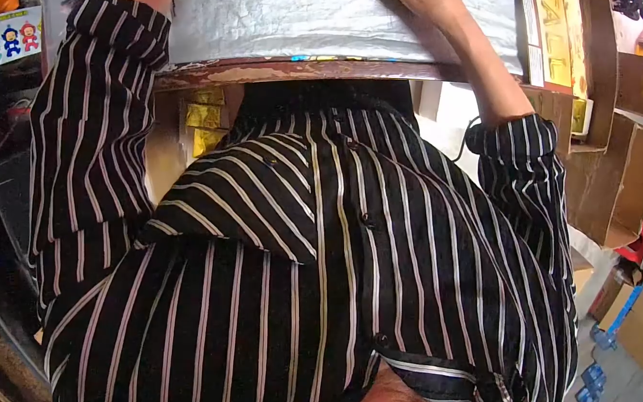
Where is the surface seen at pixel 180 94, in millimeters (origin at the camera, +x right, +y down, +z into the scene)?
(-491, -365, 905)

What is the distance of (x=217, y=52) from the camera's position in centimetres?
30.0

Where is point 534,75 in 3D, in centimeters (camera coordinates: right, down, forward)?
(30.8, -16.4, 31.2)

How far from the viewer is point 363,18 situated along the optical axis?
30.2 centimetres

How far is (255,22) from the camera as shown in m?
0.293

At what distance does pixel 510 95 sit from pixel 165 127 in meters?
1.018

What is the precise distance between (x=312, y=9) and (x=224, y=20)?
105 millimetres

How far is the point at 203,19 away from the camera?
28.4cm

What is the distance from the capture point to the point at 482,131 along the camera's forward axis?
295 mm

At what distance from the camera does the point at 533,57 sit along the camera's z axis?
0.304m

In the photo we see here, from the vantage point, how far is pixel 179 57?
0.301m

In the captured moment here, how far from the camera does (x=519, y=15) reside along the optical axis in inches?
11.54

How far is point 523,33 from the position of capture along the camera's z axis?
0.297 metres

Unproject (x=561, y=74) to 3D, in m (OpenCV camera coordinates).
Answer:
(0.378, -0.176, 0.313)
